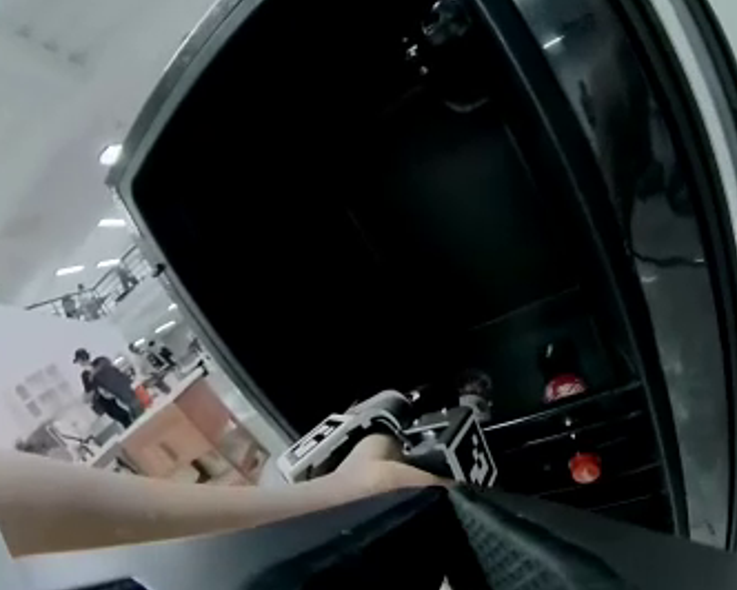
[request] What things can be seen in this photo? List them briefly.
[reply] Dark cabinet, forearm and hand, black-and-white patterned device, red items, people, ceiling lights
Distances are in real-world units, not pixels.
[request] What is the direct line distance between pixel (207, 418) and pixel (564, 38)? Roughly is fine.
[reply] 2504 mm
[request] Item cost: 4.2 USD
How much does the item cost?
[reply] The item costs 4.2 USD.
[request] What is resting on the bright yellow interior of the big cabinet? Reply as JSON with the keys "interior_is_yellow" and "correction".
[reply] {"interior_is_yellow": false, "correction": "The cabinet's interior is black, not yellow; there are red items low down inside it."}
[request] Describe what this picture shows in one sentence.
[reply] A tilted view shows an arm holding a black-and-white patterned device in front of a large dark cabinet with red items inside, while people stand in a bright room in the background.
[request] What distance separates the point at (633, 103) from pixel (163, 402)? Roughly is fine.
[reply] 2526 mm
